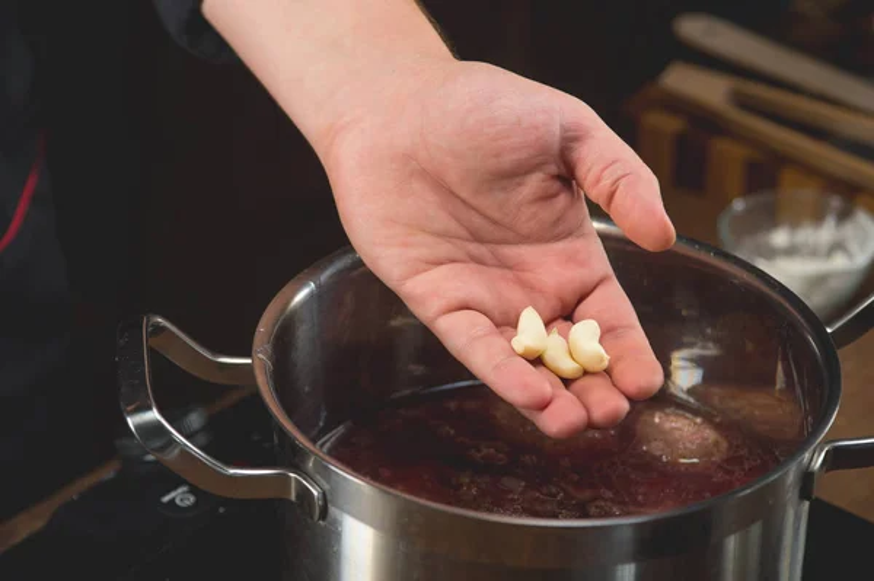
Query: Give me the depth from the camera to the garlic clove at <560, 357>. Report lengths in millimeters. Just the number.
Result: 753
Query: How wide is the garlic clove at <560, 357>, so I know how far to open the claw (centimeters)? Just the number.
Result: 1.2
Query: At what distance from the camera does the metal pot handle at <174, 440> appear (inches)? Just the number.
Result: 26.4
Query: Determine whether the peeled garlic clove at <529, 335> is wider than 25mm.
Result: No.
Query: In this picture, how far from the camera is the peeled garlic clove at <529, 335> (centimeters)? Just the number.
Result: 76.3
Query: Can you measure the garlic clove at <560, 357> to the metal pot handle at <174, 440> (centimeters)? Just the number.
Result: 17.8
